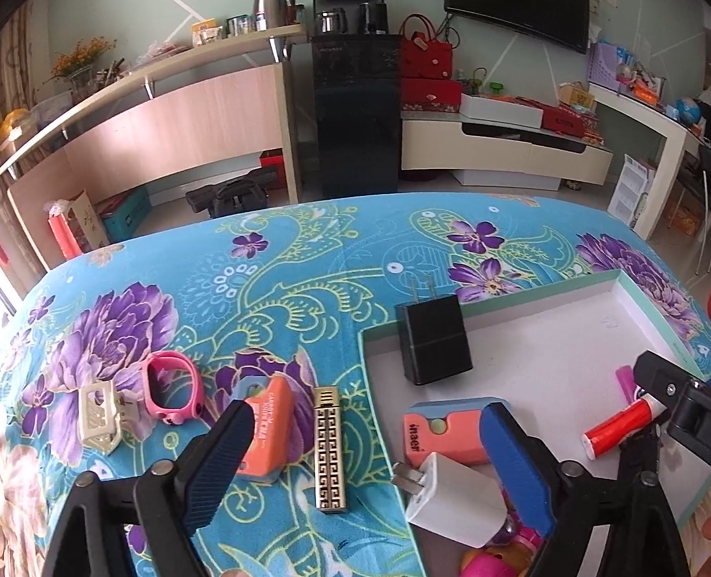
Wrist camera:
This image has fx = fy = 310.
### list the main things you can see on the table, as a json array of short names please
["blue flowery cloth", "pink wristband", "cream-coloured trinket", "orange and blue gadgets", "gold patterned stick", "open shallow box", "black plug adapter", "white plug adapter", "red and white tube"]

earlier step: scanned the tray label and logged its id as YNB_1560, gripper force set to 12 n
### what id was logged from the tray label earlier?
it was YNB_1560

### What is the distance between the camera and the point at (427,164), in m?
1.248

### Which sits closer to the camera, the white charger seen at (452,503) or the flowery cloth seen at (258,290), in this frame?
white charger

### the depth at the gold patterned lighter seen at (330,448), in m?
0.157

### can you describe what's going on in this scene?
a table covered with a blue flowery cloth has small items on it, including a pink wristband and a gold patterned stick-like object, next to an open shallow box holding plug adapters and other bits. dark gripper arms reach in from the bottom and right edges. behind the table there's a living room with a curved counter, a tall black cabinet and a low white unit under a tv.

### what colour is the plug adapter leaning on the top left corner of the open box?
it's black.

